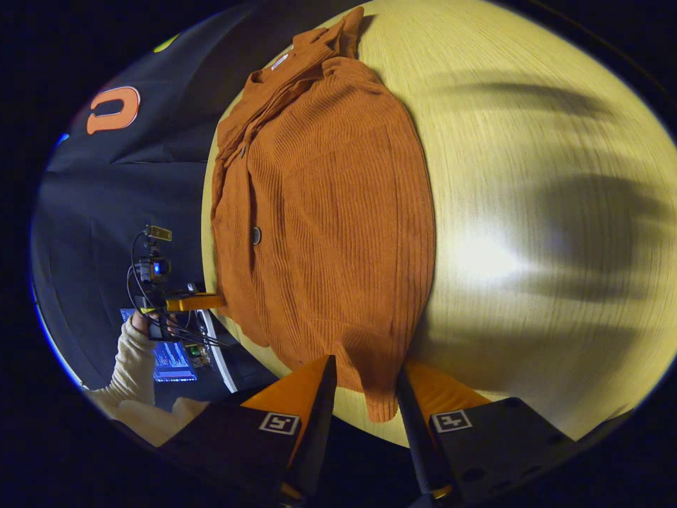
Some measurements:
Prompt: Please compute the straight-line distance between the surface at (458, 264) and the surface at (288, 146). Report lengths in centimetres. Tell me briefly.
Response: About 20.0 cm.

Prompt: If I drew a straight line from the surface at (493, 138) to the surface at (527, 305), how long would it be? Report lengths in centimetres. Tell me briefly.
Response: They're about 9.8 cm apart.

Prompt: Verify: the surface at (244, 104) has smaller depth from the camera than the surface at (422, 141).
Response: no

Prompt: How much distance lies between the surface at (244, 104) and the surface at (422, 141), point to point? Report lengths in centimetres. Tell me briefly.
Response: Approximately 45.9 cm.

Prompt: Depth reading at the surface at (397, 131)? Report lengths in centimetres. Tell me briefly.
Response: 12.1 cm or so.

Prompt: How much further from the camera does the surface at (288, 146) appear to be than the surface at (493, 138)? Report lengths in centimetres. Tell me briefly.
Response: Just about 12.1 cm.

